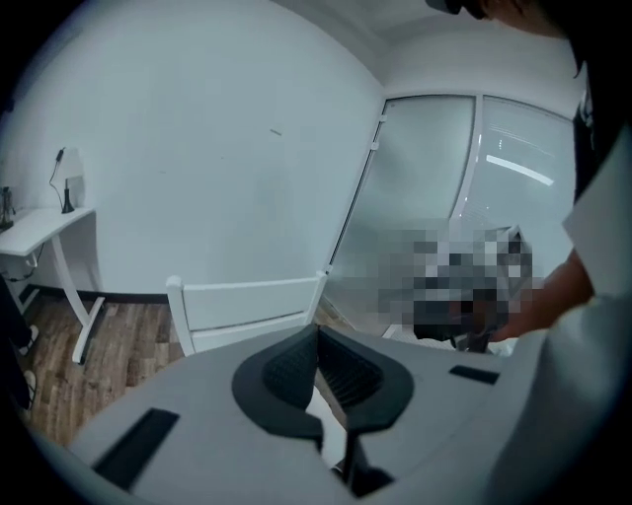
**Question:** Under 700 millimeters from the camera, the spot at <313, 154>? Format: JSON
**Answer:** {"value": false}

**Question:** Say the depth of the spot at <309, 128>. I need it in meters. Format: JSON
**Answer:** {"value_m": 1.002}

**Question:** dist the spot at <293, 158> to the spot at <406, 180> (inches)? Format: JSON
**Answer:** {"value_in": 38.7}

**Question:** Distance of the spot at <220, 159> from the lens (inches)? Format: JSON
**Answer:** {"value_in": 31.4}

